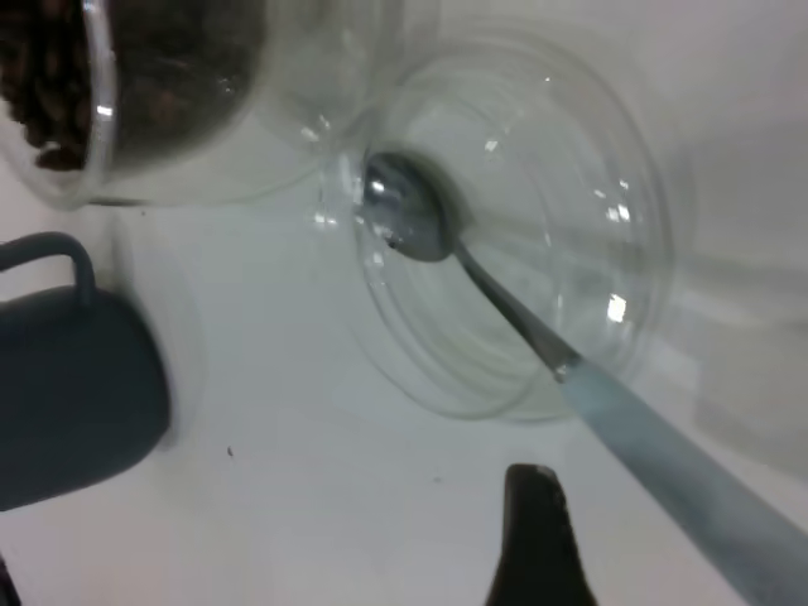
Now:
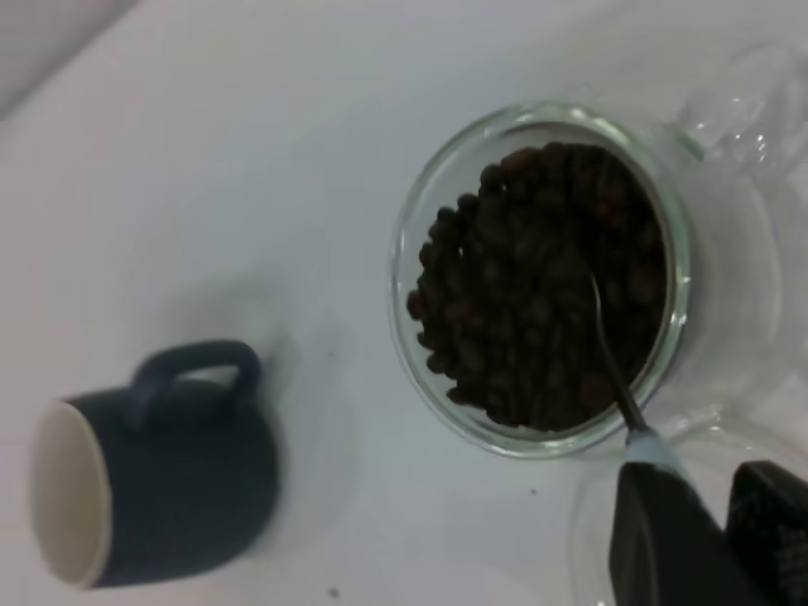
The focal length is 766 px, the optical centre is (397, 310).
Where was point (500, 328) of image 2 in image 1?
[59, 73]
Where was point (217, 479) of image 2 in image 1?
[83, 375]
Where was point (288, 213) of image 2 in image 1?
hidden
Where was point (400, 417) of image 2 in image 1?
[211, 251]
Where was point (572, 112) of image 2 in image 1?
out of view
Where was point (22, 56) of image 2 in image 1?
out of view
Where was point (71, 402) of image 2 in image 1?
out of view
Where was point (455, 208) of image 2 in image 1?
out of view
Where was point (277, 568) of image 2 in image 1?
[197, 447]
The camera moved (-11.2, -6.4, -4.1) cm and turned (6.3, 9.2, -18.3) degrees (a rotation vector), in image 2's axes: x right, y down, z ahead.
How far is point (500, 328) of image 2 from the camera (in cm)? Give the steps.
In image 1: (59, 73)
Lens distortion: small
With the camera's turn undone = (59, 73) rotated by (-6.3, -9.2, 18.3) degrees = (3, 30)
Disparity in x = 3 - 500 = -497 px
Pixels from centre = 3 - 397 = -394 px
Depth = (focal length × move right - pixels from centre × move ahead) / disparity = (766 × (-11.2) - (-394) × (-4.1)) / (-497) = (-8579.2 - 1615.4) / (-497) = -10194.6 / (-497) = 20.5 cm
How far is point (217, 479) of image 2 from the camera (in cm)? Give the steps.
In image 1: (83, 375)
Lens distortion: small
With the camera's turn undone = (83, 375) rotated by (-6.3, -9.2, 18.3) degrees = (-93, 336)
Disparity in x = -93 - 217 = -310 px
Pixels from centre = -93 - 397 = -490 px
Depth = (focal length × move right - pixels from centre × move ahead) / disparity = (766 × (-11.2) - (-490) × (-4.1)) / (-310) = (-8579.2 - 2009) / (-310) = -10588.2 / (-310) = 34.2 cm
